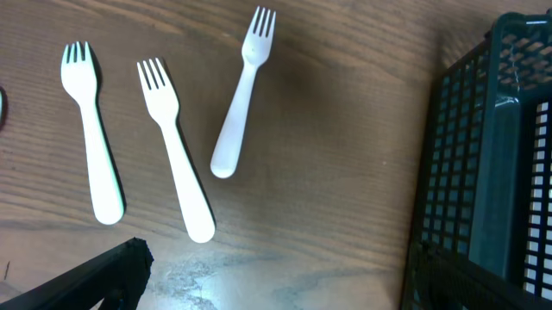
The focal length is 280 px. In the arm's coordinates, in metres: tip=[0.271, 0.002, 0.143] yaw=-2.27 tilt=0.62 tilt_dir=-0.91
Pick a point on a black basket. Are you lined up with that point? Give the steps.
Black basket: pixel (506, 222)
Going straight down, the gripper lands at: (250, 218)
Error right in the image ≈ 0.254 m
Error up in the image ≈ -0.005 m
Image right, in the arm's axes = (cos(yaw), sin(yaw)) = (cos(-2.27), sin(-2.27)) = (-0.644, -0.765)
Image up, in the arm's axes = (-sin(yaw), cos(yaw)) = (0.765, -0.644)
Move = error right · image right + error up · image up = 0.254 · (-0.644, -0.765) + (-0.005) · (0.765, -0.644) = (-0.167, -0.191) m
New position = tip + move = (0.271, 0.002) + (-0.167, -0.191) = (0.104, -0.189) m
Length of the move = √((-0.167)² + (-0.191)²) = 0.254 m
Lined up (within 0.02 m)? 0.254 ≥ 0.02, so no
